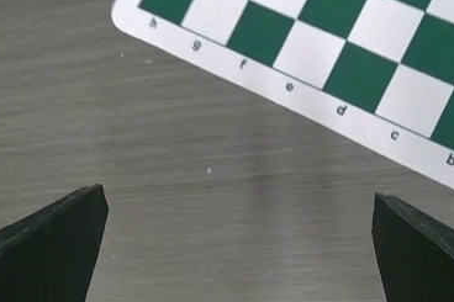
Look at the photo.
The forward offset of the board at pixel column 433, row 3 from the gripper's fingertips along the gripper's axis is 18.5 cm.
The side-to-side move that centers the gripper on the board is 12.2 cm to the right.
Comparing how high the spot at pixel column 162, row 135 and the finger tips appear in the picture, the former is higher.
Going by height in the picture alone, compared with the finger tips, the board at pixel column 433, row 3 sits higher.
